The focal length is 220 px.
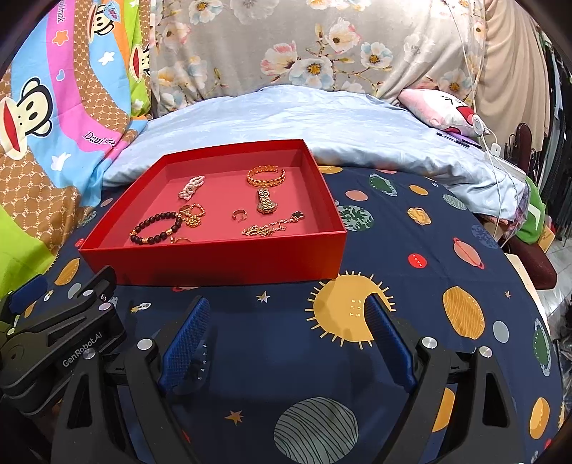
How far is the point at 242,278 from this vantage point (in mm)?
169

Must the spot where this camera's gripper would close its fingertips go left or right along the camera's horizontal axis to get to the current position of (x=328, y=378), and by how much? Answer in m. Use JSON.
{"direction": "right", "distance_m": 0.025}

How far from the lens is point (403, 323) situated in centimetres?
8.1

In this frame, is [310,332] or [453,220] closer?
[310,332]

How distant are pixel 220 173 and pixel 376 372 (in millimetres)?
344

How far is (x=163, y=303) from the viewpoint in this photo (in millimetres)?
157

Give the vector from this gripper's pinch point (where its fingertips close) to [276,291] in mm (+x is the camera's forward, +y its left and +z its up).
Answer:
(41, 10, -4)

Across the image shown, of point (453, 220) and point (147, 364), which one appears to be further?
point (453, 220)

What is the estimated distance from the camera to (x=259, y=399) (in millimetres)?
109

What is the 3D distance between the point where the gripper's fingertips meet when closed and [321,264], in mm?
47

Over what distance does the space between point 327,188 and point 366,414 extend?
0.181 metres

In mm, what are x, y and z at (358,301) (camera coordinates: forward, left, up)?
(161, -55, -48)

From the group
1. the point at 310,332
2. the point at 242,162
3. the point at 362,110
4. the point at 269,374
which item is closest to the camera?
the point at 269,374

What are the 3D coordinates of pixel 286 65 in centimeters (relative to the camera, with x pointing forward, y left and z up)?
(81.6, 0.1, 83.6)

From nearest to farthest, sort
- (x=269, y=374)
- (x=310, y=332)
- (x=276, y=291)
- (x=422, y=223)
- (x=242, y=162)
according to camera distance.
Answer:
1. (x=269, y=374)
2. (x=310, y=332)
3. (x=276, y=291)
4. (x=422, y=223)
5. (x=242, y=162)

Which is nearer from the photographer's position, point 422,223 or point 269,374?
point 269,374

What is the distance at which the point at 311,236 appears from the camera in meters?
0.145

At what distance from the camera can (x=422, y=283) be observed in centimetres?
17.0

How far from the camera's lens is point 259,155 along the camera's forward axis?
13.26 inches

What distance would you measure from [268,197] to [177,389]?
227 mm

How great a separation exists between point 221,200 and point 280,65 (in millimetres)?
949

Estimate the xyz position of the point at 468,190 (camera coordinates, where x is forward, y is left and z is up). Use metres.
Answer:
(0.361, -0.405, 0.112)

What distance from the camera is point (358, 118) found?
592mm

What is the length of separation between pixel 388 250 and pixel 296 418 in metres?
0.170

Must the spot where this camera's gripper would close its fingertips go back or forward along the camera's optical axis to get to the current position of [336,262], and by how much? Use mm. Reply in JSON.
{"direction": "forward", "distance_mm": 35}

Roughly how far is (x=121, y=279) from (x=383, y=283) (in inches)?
9.36

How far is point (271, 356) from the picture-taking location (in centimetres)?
13.1
